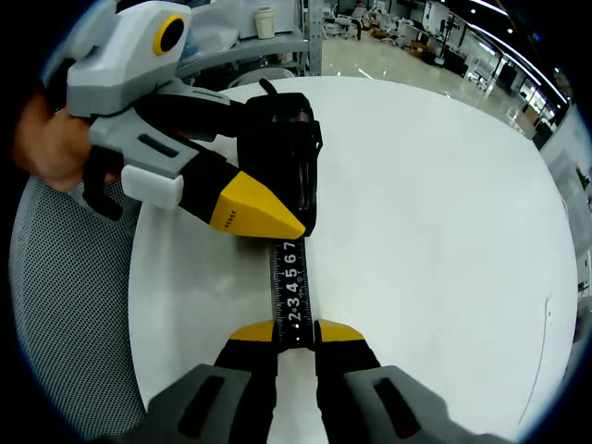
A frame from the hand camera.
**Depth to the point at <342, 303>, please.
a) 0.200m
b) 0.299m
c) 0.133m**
c) 0.133m

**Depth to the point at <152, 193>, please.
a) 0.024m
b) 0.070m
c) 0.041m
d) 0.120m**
b) 0.070m

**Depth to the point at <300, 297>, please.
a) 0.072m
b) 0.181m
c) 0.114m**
c) 0.114m

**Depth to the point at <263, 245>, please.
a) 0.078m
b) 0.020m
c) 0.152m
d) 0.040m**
c) 0.152m

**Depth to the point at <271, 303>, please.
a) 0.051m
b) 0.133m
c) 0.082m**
b) 0.133m

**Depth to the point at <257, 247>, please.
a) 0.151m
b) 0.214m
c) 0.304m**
a) 0.151m

